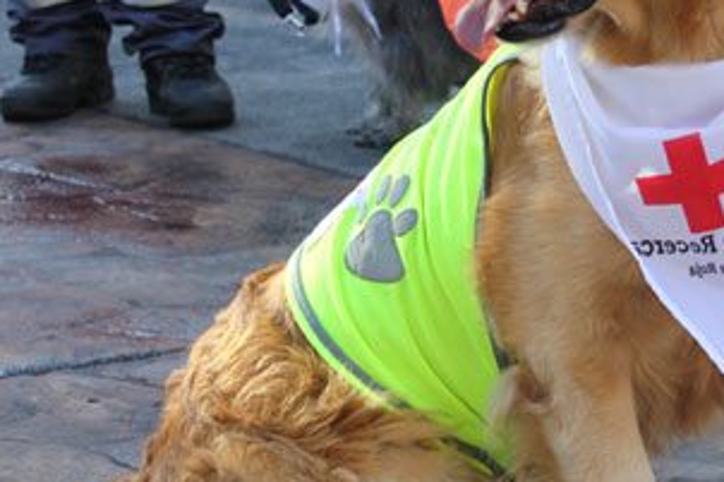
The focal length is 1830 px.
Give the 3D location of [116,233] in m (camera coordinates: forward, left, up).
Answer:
(5.19, 0.69, 0.02)

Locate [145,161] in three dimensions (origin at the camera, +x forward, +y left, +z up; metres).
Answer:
(6.02, 0.71, 0.26)

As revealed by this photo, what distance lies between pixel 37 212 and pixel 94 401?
1.71 meters

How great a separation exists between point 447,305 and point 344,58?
15.8ft

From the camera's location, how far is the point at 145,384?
392cm

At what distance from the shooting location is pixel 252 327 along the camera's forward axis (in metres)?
2.93

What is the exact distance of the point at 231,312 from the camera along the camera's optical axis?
307 cm

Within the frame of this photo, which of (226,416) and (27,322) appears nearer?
(226,416)

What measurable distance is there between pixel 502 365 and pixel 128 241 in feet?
8.38

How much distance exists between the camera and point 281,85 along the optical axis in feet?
23.5

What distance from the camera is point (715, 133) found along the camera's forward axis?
8.46ft

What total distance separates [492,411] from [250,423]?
0.36m

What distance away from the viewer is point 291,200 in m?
5.52

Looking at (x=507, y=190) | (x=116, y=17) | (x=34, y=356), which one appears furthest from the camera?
(x=116, y=17)

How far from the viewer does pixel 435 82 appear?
640cm

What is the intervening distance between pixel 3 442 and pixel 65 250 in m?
1.48

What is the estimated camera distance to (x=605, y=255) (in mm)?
2592

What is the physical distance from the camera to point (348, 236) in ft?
9.52

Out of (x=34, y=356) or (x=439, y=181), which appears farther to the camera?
(x=34, y=356)

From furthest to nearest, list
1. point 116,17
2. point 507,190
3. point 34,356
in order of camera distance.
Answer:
point 116,17 > point 34,356 > point 507,190

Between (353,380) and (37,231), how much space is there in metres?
2.63

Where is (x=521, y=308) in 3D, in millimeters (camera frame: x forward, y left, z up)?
(2650, -231, -97)
